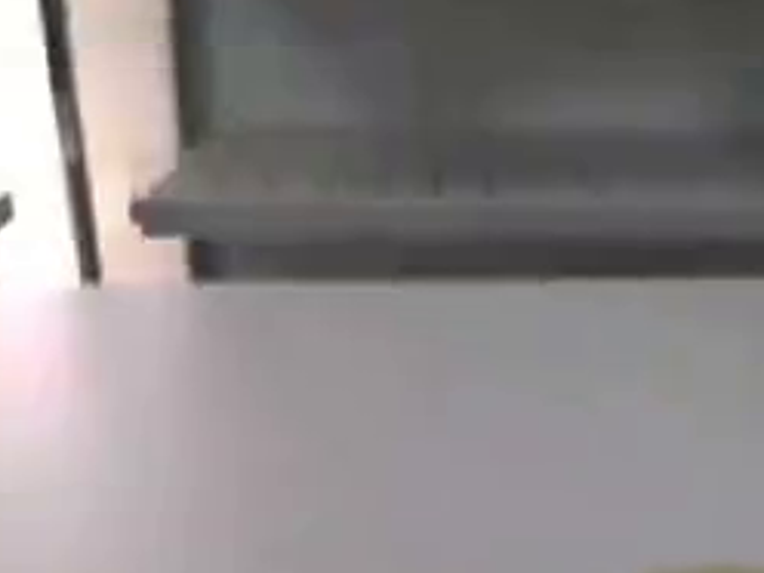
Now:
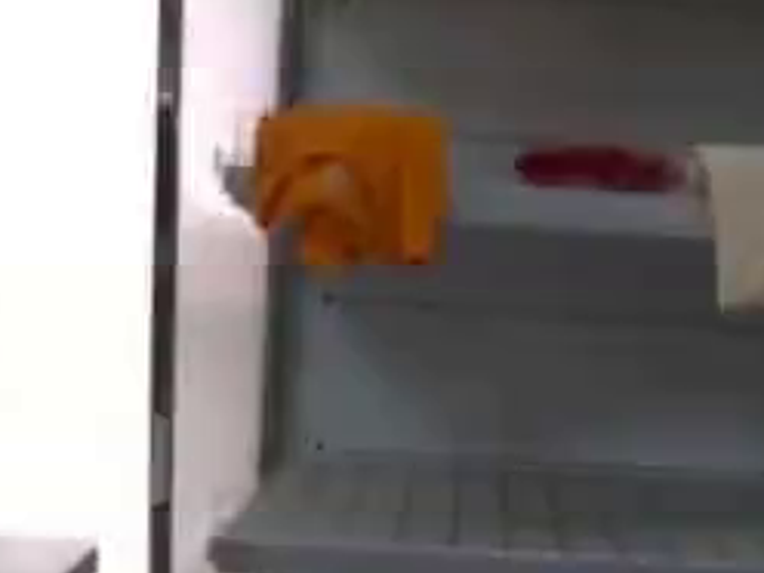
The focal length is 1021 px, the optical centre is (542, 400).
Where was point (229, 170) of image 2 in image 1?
out of view
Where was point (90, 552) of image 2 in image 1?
[4, 196]
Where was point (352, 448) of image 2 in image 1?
[274, 121]
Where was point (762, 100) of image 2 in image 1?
out of view
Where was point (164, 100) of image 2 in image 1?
out of view
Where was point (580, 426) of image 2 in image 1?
[506, 88]
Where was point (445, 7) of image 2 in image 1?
out of view
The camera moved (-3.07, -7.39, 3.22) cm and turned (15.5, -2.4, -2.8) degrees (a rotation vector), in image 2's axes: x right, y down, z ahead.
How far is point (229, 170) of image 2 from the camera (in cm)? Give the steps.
In image 1: out of view, so can't triangulate
Estimated depth ~ 97.5 cm
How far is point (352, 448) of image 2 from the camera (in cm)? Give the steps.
In image 1: (274, 121)
Lens distortion: small
Without the rotation = (274, 121) rotated by (-15.5, 2.4, 2.8) degrees = (335, 394)
Parallax in y = 394 - 448 = -54 px
Pixels from centre = 394 - 400 = -6 px
Depth = (focal length * move down - pixels from centre * move ahead) / parallax = (1021 * (-7.39) - (-6) * 3.22) / (-54) = (-7545.19 - (-19.32)) / (-54) = -7525.87 / (-54) = 139.4 cm
